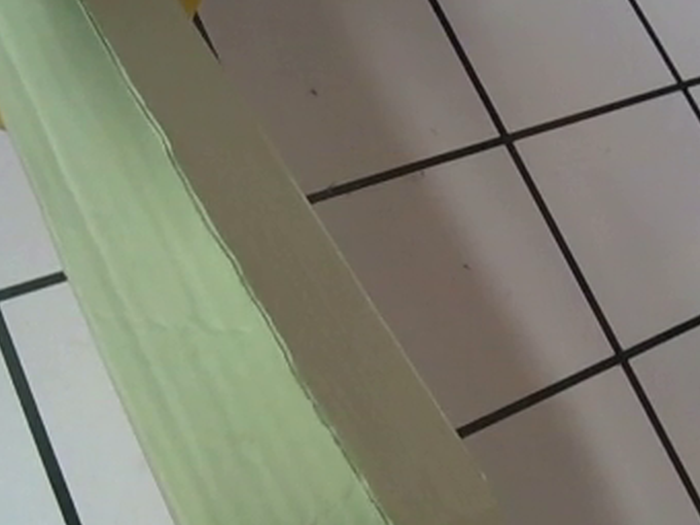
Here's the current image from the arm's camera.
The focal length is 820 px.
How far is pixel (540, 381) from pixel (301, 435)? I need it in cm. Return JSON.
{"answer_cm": 19.8}

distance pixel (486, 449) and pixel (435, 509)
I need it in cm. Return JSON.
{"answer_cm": 19.1}

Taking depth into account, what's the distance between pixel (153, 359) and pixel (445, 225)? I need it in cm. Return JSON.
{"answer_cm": 20.3}

